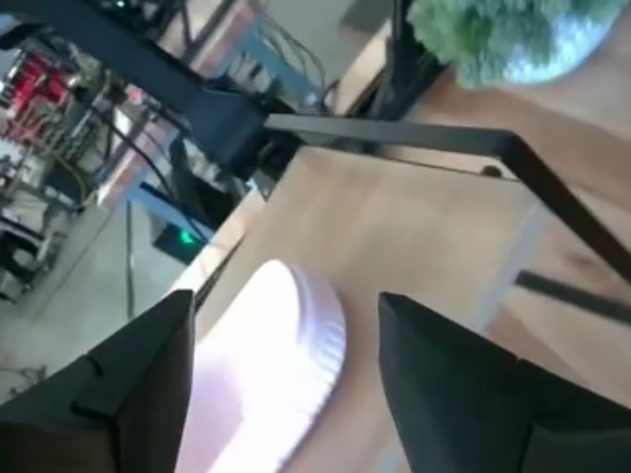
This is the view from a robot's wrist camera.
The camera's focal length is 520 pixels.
The depth of the pink slide @ 260,367 is 9.3 inches.
Measured in 3D, the distance from the pink slide @ 260,367 to the spot at 490,403 is 7.0 inches.
Between the spot at 490,403 and the spot at 342,355, the nearer to the camera turns out to be the spot at 490,403.
Seen from the camera, the spot at 471,425 lies at a depth of 2.9 inches.
